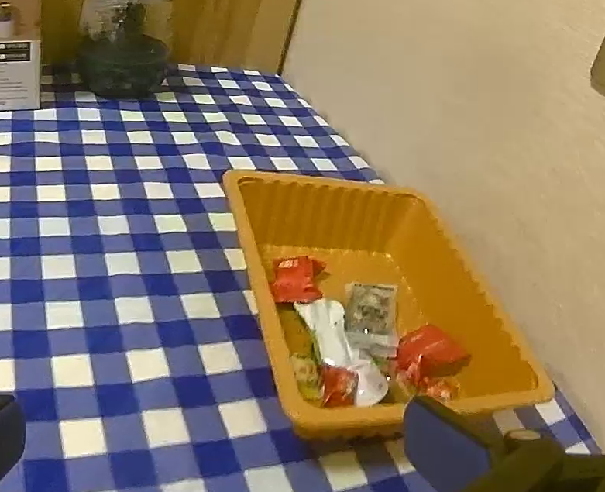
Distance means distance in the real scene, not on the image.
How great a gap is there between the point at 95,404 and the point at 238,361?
4.46 inches

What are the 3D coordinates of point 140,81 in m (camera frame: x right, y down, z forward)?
(-0.204, -0.214, 0.705)

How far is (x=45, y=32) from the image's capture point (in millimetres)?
710

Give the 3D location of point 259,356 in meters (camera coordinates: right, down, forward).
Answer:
(-0.032, 0.084, 0.435)

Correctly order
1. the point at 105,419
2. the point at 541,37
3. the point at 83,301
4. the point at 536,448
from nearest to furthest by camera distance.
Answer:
the point at 536,448 → the point at 105,419 → the point at 83,301 → the point at 541,37

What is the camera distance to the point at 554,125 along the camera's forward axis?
0.500 m

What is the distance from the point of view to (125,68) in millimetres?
684

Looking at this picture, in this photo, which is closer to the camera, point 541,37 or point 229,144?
point 541,37

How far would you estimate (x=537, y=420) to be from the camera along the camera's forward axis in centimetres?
46.0

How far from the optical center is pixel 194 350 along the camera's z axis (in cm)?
42.2

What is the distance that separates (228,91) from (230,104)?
4.6cm

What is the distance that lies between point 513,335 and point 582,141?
186 millimetres

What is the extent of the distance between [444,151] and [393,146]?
88 mm

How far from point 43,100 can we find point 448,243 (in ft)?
1.667

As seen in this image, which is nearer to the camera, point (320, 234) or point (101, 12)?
point (320, 234)

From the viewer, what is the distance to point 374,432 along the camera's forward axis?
39.8cm

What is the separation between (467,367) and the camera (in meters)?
0.469

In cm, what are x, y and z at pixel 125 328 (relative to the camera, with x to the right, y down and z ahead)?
(-13.2, 6.2, 41.9)

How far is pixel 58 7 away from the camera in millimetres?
697

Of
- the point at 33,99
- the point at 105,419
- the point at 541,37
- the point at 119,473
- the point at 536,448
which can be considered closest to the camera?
the point at 536,448

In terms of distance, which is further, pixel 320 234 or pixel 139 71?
pixel 139 71

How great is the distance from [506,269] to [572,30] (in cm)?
24.1

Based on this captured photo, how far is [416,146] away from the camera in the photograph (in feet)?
2.203
